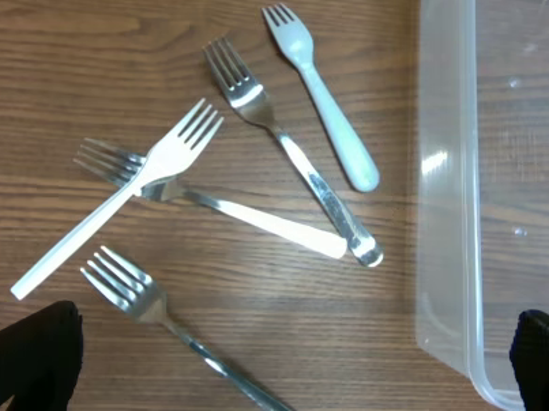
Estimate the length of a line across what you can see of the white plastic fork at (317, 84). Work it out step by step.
Actual size ≈ 15.8 cm
Opposite edges: (275, 4), (372, 188)
Apparent size = √((372 − 275)² + (188 − 4)²) = 208 px
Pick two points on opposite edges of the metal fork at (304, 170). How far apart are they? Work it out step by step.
Actual size ≈ 19.9 cm
Opposite edges: (208, 46), (377, 265)
Apparent size = √((377 − 208)² + (265 − 46)²) = 277 px
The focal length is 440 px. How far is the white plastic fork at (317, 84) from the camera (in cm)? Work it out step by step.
Distance from the camera = focal length × actual size ÷ apparent size = 440 × 15.8 ÷ 208 = 33.4 cm
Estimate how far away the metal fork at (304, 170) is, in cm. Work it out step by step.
Distance from the camera = focal length × actual size ÷ apparent size = 440 × 19.9 ÷ 277 = 31.6 cm
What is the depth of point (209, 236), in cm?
29.6
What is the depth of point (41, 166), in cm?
29.0
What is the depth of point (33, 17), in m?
0.313
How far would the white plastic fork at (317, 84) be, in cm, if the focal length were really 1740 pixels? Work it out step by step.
Distance from the camera = focal length × actual size ÷ apparent size = 1740 × 15.8 ÷ 208 = 132.2 cm
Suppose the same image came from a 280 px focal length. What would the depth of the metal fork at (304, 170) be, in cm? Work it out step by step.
Distance from the camera = focal length × actual size ÷ apparent size = 280 × 19.9 ÷ 277 = 20.1 cm
